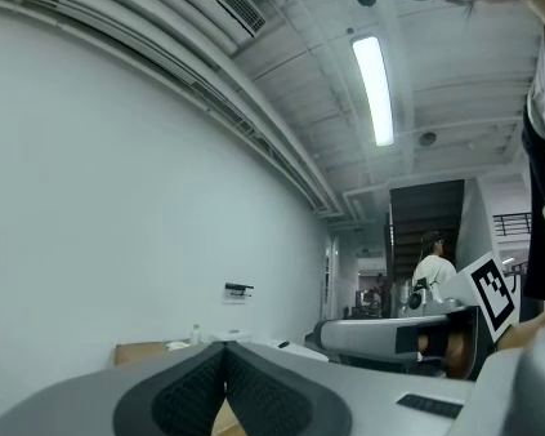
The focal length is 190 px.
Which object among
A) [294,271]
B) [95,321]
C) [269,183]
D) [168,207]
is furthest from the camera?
[294,271]

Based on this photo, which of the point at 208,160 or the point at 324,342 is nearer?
the point at 324,342

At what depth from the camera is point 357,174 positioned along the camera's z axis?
10.059ft

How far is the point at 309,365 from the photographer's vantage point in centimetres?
7.5

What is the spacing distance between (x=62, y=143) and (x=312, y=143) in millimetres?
2542

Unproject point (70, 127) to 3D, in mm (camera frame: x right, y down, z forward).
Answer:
(-1026, -554, 658)

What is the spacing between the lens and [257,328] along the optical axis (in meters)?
1.78

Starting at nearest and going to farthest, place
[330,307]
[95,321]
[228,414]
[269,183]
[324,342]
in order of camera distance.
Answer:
[324,342], [228,414], [95,321], [269,183], [330,307]

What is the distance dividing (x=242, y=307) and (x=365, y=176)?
2677 millimetres

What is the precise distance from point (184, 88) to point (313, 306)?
350.4 cm

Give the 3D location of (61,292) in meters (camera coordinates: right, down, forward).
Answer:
(-0.951, 0.319, 0.514)

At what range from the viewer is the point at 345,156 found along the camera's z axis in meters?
2.73

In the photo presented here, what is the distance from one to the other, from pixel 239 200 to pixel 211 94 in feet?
3.33

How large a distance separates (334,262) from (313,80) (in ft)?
11.26

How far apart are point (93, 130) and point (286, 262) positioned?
92.50 inches

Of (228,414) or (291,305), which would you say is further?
(291,305)

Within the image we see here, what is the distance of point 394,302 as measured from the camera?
10.173 ft

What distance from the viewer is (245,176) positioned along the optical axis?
1990 mm

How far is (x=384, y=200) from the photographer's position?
3380mm

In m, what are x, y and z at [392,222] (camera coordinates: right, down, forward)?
(2.246, 0.035, 3.577)

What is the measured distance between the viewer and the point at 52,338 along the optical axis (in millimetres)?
410

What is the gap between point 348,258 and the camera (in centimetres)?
511.5

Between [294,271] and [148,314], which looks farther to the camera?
[294,271]
